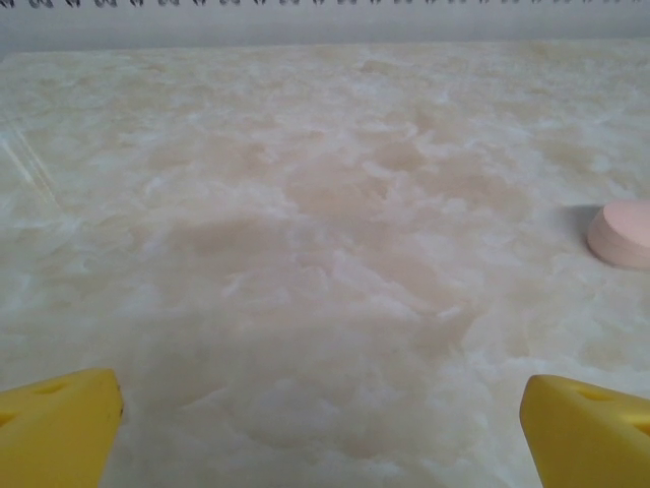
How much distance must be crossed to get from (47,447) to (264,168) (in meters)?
0.239

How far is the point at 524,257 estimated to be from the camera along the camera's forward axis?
241mm

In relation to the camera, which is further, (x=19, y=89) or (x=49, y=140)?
(x=19, y=89)

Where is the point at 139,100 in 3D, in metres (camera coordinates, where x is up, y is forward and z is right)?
(0.129, 0.347, -0.156)

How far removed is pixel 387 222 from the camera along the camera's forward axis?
0.843 feet

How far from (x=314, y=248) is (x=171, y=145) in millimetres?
149

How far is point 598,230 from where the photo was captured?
0.774 feet

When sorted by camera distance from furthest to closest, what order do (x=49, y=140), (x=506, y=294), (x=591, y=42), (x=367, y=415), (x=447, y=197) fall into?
(x=591, y=42) > (x=49, y=140) > (x=447, y=197) > (x=506, y=294) > (x=367, y=415)

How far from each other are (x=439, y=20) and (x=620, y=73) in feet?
0.627

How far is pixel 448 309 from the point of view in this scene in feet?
0.707

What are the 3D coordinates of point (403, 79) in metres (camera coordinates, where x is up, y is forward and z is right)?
(0.160, 0.380, 0.082)

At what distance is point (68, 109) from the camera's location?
33.6 centimetres

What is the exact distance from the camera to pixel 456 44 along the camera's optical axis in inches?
17.04

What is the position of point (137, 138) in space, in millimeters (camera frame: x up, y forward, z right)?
(85, 311, -141)

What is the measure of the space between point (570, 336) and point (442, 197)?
0.375 feet

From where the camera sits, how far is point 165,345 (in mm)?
199

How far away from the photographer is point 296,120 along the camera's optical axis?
33.0 centimetres

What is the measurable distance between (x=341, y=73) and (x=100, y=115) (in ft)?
0.721

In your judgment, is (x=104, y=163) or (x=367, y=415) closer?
(x=367, y=415)

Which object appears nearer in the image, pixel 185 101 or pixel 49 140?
pixel 49 140

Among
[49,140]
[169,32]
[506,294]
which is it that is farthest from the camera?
[169,32]

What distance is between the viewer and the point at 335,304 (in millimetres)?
216

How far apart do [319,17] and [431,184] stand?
255 mm
